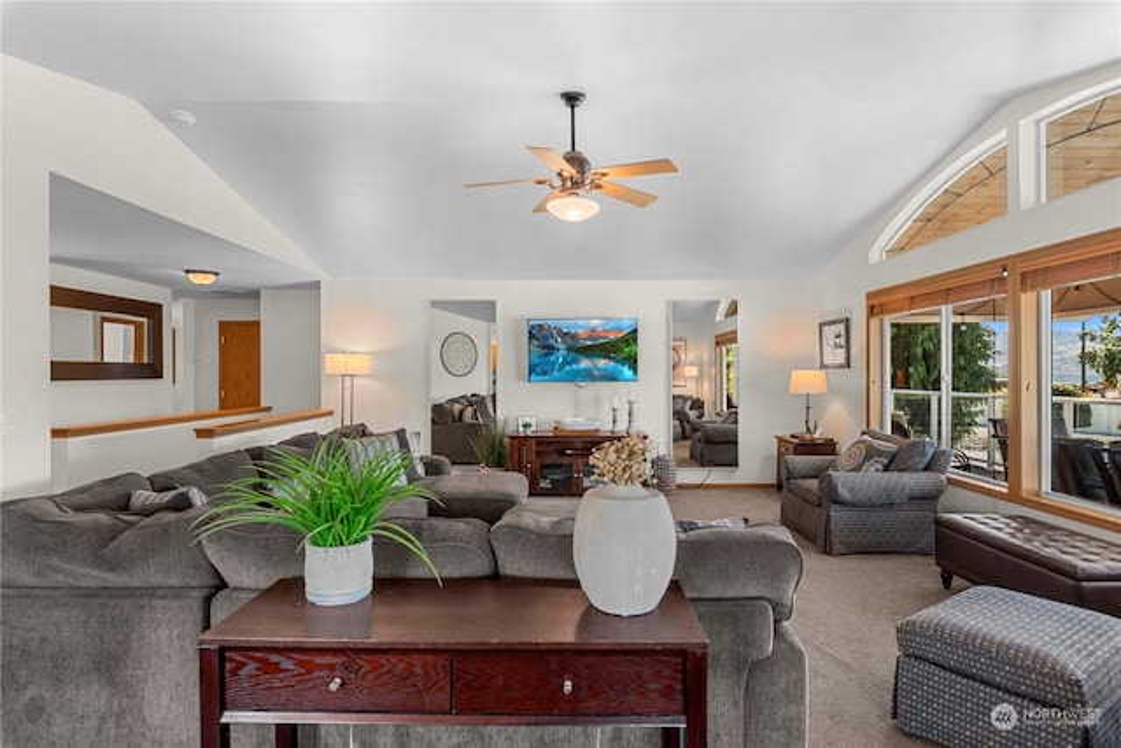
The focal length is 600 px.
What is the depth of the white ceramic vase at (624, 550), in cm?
143.2
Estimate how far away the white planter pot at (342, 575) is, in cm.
149.5
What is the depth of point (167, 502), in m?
2.125
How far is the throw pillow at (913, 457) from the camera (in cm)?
424.6
